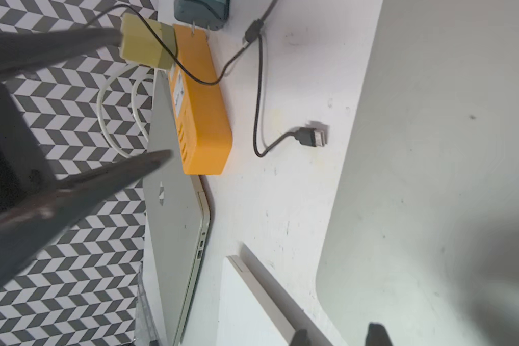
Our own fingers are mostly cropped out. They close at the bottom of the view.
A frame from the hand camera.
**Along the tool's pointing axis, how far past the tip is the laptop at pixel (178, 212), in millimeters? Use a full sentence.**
For the fingertips to be even with the laptop at pixel (178, 212), the arm must advance 246 mm.

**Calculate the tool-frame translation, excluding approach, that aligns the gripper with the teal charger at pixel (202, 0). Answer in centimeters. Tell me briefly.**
Shift 9.9 cm to the left and 6.3 cm up.

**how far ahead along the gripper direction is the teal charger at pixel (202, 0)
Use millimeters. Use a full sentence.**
Counting only the direction the gripper points, the teal charger at pixel (202, 0) is ahead of the jaw tips by 247 mm.

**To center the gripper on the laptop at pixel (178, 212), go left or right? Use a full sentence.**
To bring the tool in line with the laptop at pixel (178, 212), nudge it left.

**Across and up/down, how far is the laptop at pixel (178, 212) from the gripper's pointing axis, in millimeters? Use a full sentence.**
Move the gripper 154 mm to the left and 142 mm down.

